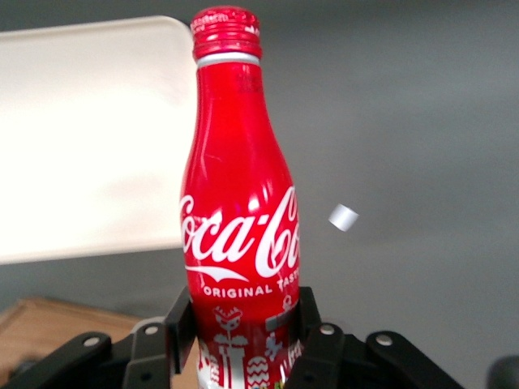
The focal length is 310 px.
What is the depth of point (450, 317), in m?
0.459
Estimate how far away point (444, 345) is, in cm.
47.5
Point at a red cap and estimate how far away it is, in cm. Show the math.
Location: (225, 25)
Endpoints: (192, 33), (259, 31)
Size in pixels = √((259 − 192)² + (33 − 31)²) = 67 px
Real size ≈ 2.6 cm
Depth = focal length × real size ÷ size in pixels = 310 × 2.6 ÷ 67 = 12.0 cm
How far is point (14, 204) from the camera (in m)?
0.397
